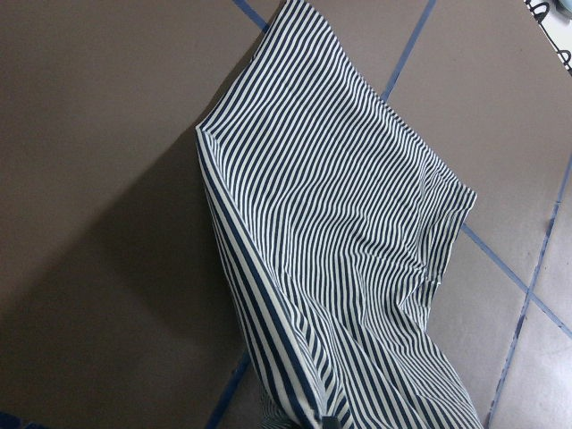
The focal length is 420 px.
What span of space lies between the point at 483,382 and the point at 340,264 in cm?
32.1

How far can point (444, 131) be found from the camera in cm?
54.6

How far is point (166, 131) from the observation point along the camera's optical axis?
0.356m

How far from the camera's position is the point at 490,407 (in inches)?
22.81

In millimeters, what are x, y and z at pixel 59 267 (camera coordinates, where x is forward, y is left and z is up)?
(309, 169, -38)

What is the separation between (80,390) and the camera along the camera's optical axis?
314mm

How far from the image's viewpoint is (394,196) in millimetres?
473

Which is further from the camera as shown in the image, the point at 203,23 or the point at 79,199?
the point at 203,23

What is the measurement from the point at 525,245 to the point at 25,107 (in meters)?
0.666

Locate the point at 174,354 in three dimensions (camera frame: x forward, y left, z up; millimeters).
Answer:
(352, 95, -116)

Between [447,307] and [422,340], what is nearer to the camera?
[422,340]

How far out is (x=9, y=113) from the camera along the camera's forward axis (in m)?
0.296

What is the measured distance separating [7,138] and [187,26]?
0.573 feet

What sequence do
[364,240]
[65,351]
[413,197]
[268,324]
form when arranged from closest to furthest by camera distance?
[268,324] → [65,351] → [364,240] → [413,197]

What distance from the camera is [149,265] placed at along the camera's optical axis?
343 millimetres

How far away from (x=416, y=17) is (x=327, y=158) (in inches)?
9.65

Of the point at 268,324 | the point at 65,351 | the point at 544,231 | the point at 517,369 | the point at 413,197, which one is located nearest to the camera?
the point at 268,324

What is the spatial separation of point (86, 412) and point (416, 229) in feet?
1.239

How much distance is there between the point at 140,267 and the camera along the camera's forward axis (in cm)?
34.0

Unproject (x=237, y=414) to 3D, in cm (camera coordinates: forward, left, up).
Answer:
(38.0, 4.5, -18.1)

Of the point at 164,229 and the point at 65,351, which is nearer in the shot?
the point at 65,351

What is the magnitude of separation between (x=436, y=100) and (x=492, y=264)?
24.8 cm

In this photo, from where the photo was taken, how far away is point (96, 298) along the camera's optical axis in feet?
1.055
